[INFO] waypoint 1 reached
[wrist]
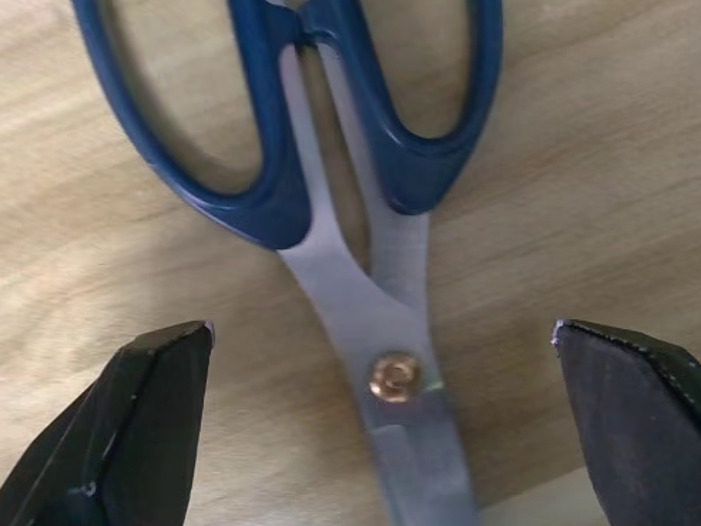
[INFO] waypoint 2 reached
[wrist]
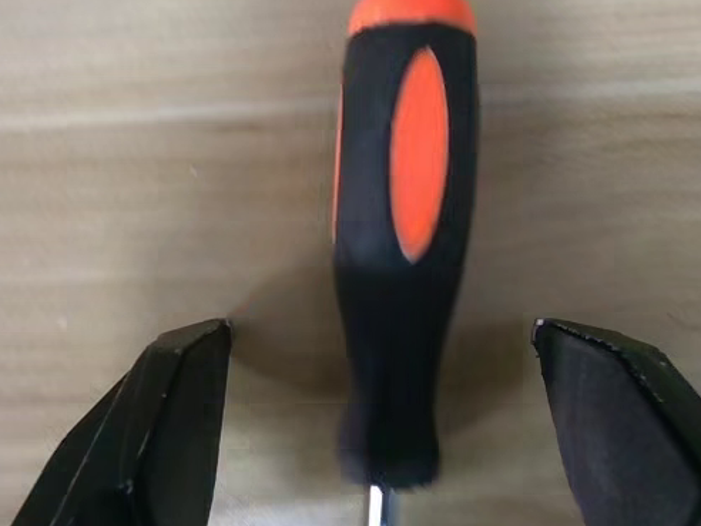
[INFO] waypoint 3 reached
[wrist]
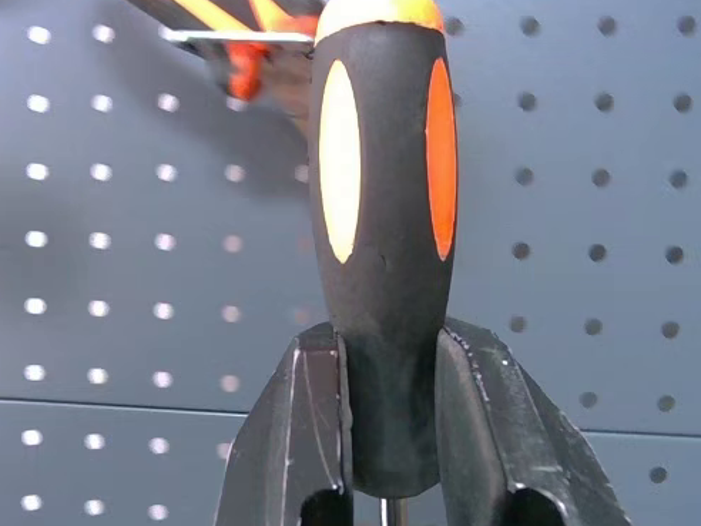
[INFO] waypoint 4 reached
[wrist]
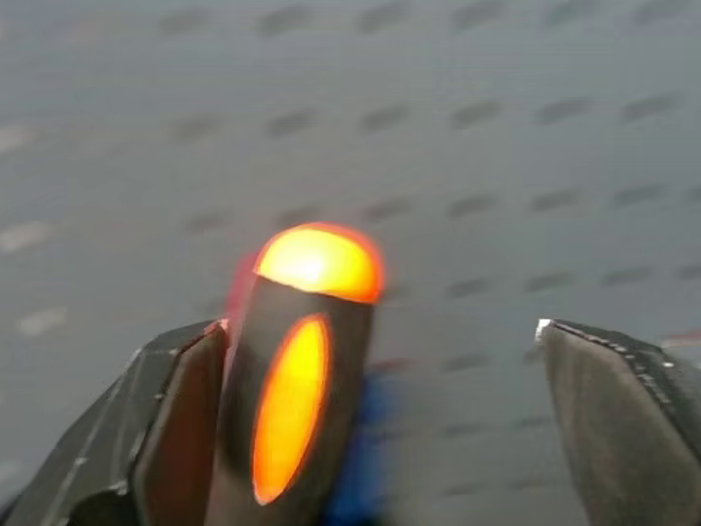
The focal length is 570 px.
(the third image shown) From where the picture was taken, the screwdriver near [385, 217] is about 0.086m away.
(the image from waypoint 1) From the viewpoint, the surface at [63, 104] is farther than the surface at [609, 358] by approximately 0.032m.
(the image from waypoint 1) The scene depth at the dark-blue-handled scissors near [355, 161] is 0.115m.
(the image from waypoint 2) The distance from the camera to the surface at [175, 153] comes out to 0.111m.
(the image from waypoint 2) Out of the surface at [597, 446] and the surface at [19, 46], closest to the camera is the surface at [597, 446].
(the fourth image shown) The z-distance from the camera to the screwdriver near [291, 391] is 0.095m.
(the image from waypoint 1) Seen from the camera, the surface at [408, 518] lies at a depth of 0.112m.
